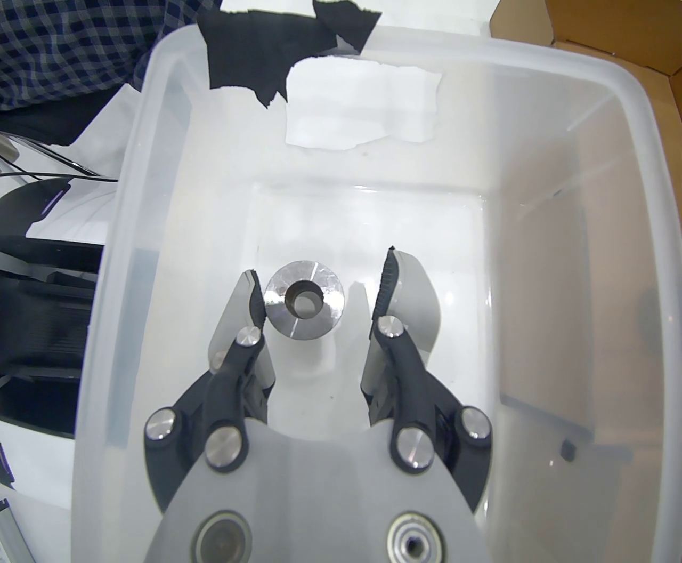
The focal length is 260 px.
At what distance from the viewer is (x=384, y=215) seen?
0.181 m

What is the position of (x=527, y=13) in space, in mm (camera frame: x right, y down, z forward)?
(136, -179, 154)

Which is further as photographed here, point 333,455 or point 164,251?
point 164,251

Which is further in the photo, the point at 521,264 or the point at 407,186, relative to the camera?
the point at 407,186

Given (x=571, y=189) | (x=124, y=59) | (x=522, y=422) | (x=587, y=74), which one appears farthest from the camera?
(x=124, y=59)

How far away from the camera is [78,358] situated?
43.4 centimetres

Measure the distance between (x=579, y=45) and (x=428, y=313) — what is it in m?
0.319

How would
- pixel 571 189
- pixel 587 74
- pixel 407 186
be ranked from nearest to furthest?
pixel 587 74, pixel 571 189, pixel 407 186

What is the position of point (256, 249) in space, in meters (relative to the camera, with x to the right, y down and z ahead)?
(-0.053, -0.015, 0.177)

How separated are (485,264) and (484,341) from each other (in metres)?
0.052

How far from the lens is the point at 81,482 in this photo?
0.063 meters

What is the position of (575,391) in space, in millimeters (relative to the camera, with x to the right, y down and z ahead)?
(109, 54, 105)

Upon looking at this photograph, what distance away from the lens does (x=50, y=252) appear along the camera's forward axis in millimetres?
433

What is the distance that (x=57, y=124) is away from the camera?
34.6 centimetres

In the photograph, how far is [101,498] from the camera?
0.216ft

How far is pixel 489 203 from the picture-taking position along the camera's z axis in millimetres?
177

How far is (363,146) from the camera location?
0.145 meters

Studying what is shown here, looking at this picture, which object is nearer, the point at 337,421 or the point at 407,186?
the point at 337,421

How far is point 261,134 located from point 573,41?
0.995 feet

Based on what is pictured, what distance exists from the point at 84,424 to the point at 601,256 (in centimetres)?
19.2

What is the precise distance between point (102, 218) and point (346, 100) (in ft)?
1.665

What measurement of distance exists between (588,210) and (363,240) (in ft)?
0.391

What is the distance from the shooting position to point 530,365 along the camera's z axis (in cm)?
13.5
